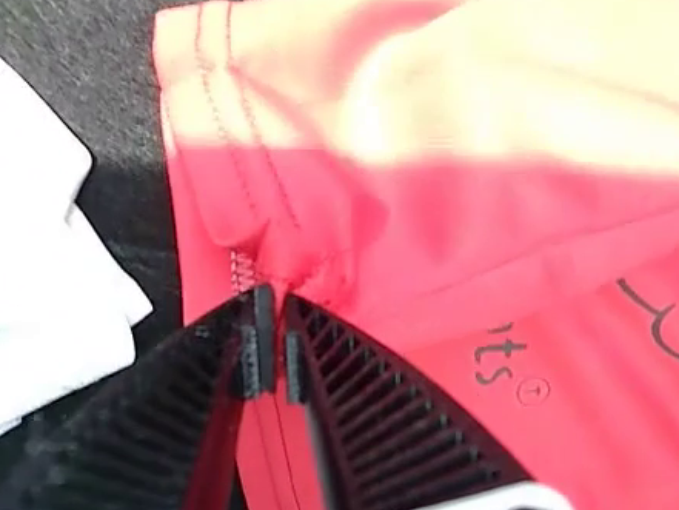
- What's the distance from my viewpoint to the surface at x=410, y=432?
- Around 0.098 metres
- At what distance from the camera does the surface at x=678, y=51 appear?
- Around 0.177 metres
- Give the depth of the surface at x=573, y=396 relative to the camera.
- Around 0.196 metres
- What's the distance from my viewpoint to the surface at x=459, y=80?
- Around 0.173 metres
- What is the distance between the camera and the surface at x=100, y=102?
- Around 0.187 metres
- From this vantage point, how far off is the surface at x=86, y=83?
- Around 0.185 metres
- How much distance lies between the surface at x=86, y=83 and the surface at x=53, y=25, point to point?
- Around 0.017 metres
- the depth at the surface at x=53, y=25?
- Around 0.179 metres
